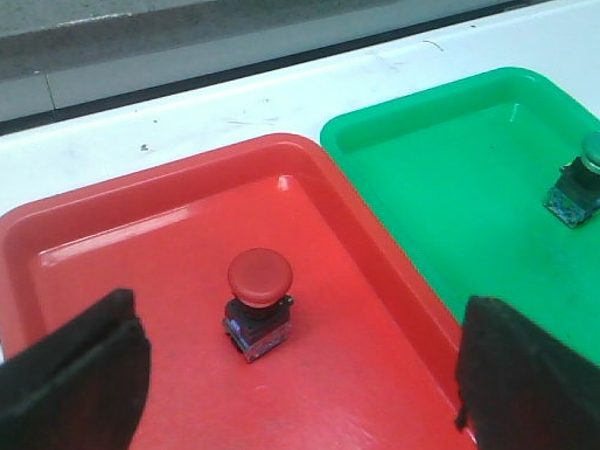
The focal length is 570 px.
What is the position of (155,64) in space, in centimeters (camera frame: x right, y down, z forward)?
(-13.2, -14.7, 52.5)

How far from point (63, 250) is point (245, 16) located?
0.261 m

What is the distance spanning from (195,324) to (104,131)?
0.217 m

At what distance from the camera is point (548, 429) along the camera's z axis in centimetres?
8.3

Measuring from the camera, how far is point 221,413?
358 mm

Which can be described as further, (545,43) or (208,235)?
(545,43)

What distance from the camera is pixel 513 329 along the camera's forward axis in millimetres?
93

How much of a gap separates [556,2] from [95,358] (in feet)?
2.640

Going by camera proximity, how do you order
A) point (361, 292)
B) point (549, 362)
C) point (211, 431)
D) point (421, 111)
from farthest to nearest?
point (421, 111) → point (361, 292) → point (211, 431) → point (549, 362)

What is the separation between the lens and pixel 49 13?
1.495ft

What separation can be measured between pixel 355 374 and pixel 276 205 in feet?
0.510

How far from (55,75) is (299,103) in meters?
0.219

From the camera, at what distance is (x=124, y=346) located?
0.316ft

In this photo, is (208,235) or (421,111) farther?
(421,111)

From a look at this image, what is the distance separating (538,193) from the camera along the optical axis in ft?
1.660

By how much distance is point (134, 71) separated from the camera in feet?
1.712

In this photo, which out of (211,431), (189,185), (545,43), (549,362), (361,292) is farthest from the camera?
(545,43)

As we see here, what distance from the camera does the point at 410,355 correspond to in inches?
15.43

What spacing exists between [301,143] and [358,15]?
206mm

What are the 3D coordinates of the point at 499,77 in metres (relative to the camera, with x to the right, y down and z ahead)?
(0.199, -0.147, 0.566)

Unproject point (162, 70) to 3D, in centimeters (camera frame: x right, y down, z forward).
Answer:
(-12.9, -14.5, 53.7)

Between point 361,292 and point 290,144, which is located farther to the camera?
point 290,144

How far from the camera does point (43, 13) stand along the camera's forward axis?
455mm
